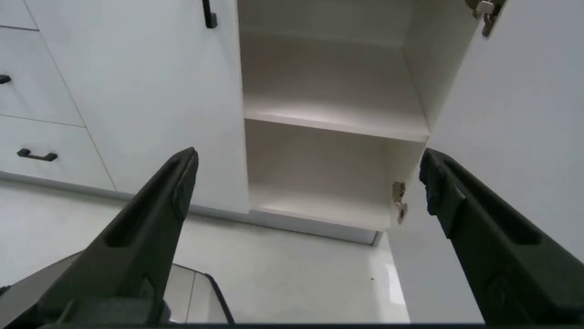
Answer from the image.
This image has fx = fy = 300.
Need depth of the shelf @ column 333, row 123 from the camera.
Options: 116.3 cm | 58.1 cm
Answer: 58.1 cm
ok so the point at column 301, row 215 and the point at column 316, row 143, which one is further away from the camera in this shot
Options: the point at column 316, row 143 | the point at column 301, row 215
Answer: the point at column 316, row 143
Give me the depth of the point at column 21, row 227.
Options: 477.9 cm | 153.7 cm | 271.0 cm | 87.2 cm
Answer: 87.2 cm
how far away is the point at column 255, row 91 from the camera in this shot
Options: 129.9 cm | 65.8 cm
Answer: 65.8 cm
